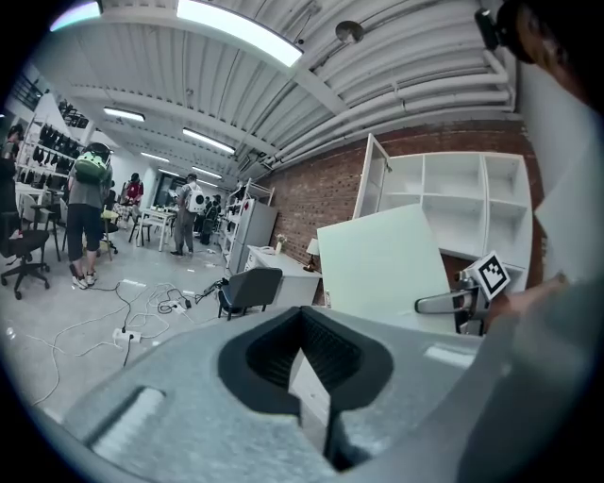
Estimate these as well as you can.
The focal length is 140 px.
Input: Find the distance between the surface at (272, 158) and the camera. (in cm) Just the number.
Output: 271
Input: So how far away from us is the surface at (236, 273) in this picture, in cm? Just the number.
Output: 250
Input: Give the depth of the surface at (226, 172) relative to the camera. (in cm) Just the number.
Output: 459
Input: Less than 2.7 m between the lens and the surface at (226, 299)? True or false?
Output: True
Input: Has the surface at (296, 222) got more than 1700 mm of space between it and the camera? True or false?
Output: True
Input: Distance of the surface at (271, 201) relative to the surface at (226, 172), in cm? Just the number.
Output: 286
